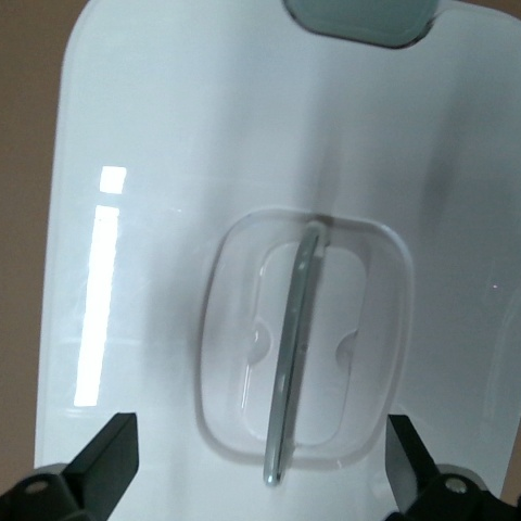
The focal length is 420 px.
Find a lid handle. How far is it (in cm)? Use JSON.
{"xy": [292, 370], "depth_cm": 20.5}
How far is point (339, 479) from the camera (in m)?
0.22
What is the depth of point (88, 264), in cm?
19.5
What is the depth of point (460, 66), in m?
0.20
